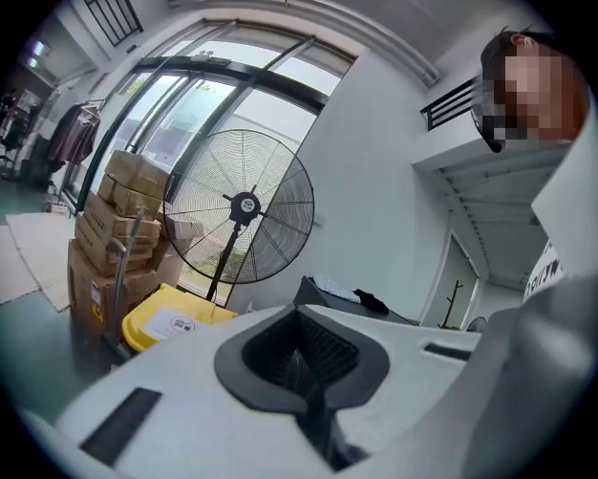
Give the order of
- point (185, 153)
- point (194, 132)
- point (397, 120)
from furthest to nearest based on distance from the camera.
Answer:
point (397, 120) → point (194, 132) → point (185, 153)

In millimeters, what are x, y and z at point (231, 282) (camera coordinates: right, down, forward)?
(-338, 218, 671)

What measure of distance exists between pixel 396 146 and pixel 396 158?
0.517 feet

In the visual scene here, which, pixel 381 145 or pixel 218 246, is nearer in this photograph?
pixel 218 246

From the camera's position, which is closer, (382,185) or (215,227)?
(215,227)

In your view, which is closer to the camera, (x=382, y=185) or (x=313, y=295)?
(x=313, y=295)

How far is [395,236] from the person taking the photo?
1.283 m

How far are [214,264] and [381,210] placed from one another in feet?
4.517

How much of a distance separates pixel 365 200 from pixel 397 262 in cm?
74.1

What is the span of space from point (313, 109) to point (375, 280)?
198.5cm

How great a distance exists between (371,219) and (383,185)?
0.379 meters

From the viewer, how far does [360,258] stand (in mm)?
1197

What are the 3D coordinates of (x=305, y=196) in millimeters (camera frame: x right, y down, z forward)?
(36, -247, 804)

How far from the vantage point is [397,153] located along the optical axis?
49.21 inches

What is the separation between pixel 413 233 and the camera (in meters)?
1.352

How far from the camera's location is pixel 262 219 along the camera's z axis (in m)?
0.759

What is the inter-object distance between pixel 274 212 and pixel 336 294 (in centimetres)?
52.6

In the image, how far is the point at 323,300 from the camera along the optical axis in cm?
52.8

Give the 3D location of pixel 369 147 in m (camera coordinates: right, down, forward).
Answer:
(0.673, -0.876, 1.160)

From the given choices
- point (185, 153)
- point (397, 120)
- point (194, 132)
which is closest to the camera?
point (185, 153)

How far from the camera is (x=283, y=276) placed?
105.9cm

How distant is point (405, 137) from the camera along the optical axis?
128.3cm

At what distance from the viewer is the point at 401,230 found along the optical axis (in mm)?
1301
